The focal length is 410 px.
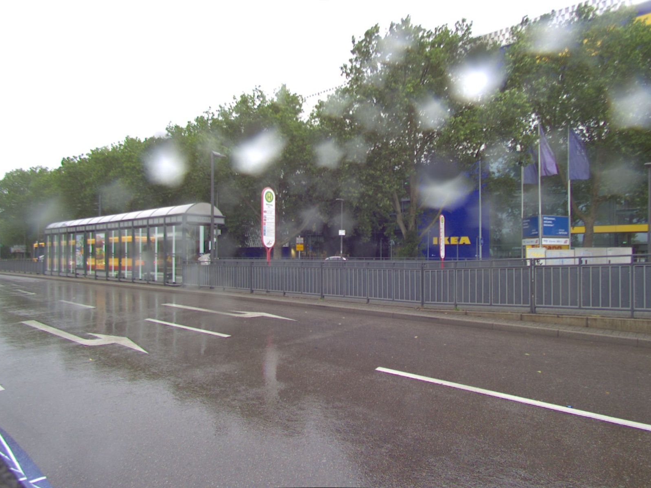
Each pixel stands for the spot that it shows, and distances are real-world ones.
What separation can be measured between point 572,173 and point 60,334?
3347cm

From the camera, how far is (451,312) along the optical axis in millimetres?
7960

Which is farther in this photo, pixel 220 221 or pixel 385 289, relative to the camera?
pixel 220 221

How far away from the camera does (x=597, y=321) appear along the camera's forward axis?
21.0 ft

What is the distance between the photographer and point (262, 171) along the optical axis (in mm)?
40643

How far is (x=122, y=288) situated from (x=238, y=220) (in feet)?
110

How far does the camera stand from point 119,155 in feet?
194

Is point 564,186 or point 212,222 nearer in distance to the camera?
point 212,222

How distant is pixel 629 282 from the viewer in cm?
628

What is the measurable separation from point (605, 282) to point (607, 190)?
2850cm

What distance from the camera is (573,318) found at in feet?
21.8

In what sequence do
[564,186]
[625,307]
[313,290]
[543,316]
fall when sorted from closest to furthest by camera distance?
[625,307]
[543,316]
[313,290]
[564,186]

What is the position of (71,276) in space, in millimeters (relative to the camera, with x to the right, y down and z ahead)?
(-14014, 1773, 22477)

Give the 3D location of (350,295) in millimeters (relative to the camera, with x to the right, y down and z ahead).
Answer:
(596, 1204, 9729)

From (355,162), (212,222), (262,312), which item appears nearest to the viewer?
(262,312)

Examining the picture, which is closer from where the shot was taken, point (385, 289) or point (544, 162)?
point (385, 289)

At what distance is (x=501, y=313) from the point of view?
7.39 meters

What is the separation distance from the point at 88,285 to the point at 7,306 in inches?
307

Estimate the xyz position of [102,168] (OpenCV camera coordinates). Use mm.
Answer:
(-31338, -10312, 57190)

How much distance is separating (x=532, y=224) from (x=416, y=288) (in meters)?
25.8

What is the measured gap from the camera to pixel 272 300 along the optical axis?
10690 millimetres

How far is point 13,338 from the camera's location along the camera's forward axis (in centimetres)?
710

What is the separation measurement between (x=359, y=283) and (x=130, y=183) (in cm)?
5297
